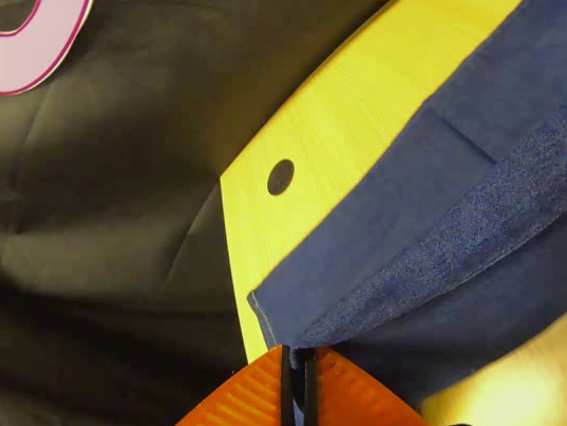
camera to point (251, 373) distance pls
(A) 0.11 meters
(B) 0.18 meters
A
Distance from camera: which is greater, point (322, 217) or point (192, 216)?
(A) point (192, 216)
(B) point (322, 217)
A
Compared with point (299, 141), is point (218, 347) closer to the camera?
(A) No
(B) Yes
A
